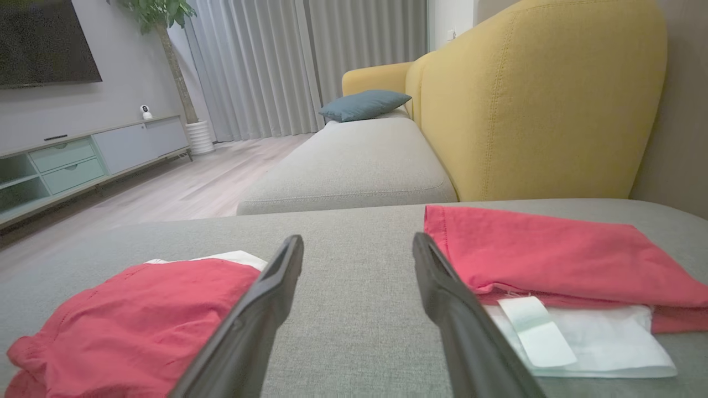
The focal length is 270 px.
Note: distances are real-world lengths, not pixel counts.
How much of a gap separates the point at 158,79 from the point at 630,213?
392.7 cm

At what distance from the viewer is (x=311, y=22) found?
10.716 feet

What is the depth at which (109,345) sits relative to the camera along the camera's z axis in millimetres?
186

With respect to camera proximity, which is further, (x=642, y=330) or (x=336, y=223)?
(x=336, y=223)

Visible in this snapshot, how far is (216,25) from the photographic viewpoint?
3.351 m

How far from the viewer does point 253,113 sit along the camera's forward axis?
381.1cm

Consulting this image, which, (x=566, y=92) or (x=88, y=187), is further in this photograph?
(x=88, y=187)

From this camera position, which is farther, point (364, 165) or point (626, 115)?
point (364, 165)

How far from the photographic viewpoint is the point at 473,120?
0.544m

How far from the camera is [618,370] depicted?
0.167 meters

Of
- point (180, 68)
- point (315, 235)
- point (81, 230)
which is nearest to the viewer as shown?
point (315, 235)

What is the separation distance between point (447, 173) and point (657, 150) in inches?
16.18

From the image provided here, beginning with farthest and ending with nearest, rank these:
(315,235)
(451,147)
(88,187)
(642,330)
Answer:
(88,187), (451,147), (315,235), (642,330)

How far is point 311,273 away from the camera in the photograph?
0.971 feet

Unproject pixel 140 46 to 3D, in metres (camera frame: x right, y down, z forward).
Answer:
(-2.230, -1.827, 2.732)

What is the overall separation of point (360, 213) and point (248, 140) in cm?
397.0

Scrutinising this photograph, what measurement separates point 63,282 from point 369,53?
376.3cm

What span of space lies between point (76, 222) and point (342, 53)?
3186 mm

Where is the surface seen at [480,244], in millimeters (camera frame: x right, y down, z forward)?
(119, 22, 255)

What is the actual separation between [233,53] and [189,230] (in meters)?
3.943

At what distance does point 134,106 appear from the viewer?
2622mm

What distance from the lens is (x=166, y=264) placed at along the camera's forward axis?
27.6 cm

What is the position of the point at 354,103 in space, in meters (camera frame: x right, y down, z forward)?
(0.001, -0.733, 1.688)
